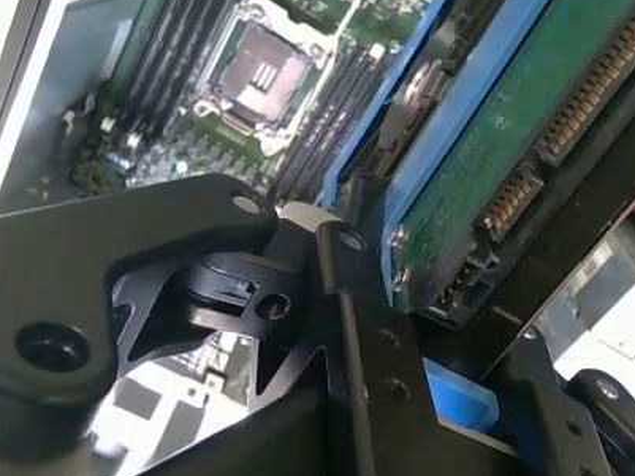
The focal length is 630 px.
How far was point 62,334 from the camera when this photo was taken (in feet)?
0.240

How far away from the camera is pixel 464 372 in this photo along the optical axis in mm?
115

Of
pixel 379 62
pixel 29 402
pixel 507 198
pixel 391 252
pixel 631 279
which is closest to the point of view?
pixel 29 402

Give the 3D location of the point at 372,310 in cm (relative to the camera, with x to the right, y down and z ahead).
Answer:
(0.9, 1.1, 9.7)

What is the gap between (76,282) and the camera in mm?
79

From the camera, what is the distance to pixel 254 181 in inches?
19.89

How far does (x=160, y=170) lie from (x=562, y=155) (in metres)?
0.446

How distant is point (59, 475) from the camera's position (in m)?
0.068

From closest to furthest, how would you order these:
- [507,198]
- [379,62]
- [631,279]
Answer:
[507,198] → [631,279] → [379,62]

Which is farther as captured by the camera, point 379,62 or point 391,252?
point 379,62

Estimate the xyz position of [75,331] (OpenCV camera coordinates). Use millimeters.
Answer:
(-27, 10, 73)

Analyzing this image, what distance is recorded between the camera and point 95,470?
0.233 feet

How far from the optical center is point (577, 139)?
3.76 inches

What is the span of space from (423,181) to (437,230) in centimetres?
1.4

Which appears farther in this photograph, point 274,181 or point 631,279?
point 274,181

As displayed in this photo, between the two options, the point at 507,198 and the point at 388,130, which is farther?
the point at 388,130

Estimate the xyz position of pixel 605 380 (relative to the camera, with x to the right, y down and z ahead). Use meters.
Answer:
(0.057, 0.028, 0.118)

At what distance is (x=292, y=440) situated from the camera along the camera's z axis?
3.07 inches

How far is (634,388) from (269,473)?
0.371 m

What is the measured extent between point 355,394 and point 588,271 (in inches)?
14.13

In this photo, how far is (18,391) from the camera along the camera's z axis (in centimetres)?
6.4

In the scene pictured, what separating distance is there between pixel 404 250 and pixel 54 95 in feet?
1.055
